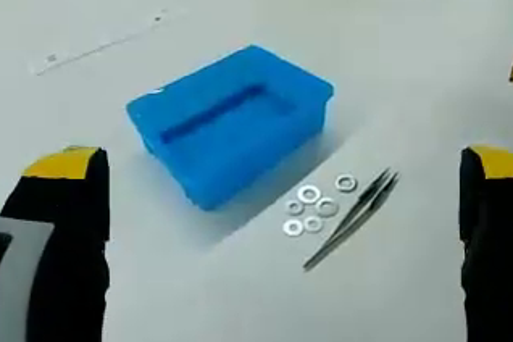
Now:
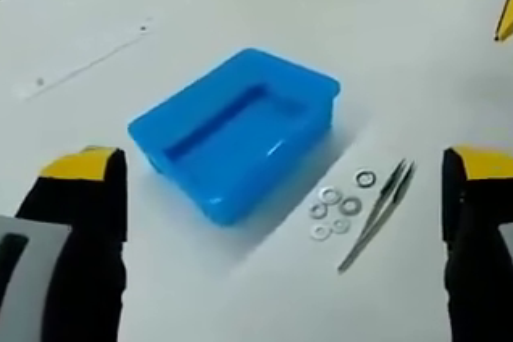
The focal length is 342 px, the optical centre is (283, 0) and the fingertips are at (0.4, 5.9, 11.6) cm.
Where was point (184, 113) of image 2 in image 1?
[183, 100]
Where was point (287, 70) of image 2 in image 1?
[286, 69]
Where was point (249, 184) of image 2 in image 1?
[234, 174]
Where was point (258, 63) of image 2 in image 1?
[260, 61]
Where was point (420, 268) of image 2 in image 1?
[390, 275]
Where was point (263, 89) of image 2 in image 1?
[262, 86]
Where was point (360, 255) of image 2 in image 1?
[329, 255]
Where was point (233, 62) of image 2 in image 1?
[235, 56]
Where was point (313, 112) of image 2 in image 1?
[306, 112]
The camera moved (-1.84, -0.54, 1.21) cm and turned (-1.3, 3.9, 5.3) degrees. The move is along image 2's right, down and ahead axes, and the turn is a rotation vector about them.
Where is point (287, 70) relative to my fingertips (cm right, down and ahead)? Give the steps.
Same point in image 1: (286, 69)
Lens distortion: small
With the camera's turn undone = (286, 69) rotated by (1.3, -3.9, -5.3) degrees = (269, 62)
Parallax in x = 269 − 287 = -18 px
Pixels from centre = 269 − 283 = -14 px
Depth = (focal length × move right − pixels from centre × move ahead) / parallax = (342 × (-1.84) − (-14) × 1.21) / (-18) = (-629.28 − (-16.94)) / (-18) = -612.34 / (-18) = 34.0 cm
Right of the camera = (x − centre x) × depth / focal length = (287 − 283) × 34.0 / 342 = 0.4 cm
Down from the camera = (y − centre y) × depth / focal length = (70 − 0) × 34.0 / 342 = 7.0 cm
Offset = (right, down, depth) − fingertips = (0.4, 7.0, 34.0) − (0.4, 5.9, 11.6) = (0.0, 1.1, 22.4) cm
Between the fingers? no
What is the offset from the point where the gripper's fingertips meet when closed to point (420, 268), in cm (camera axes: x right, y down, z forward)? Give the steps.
Same point in image 1: (390, 275)
Lens distortion: too large to triangulate
Estimated depth ≈ 17.6 cm
Right of the camera ≈ 9.9 cm
Down from the camera ≈ 19.5 cm
Offset = (right, down, depth) − fingertips = (9.9, 19.5, 17.6) − (0.4, 5.9, 11.6) = (9.5, 13.6, 6.0) cm
Between the fingers? no
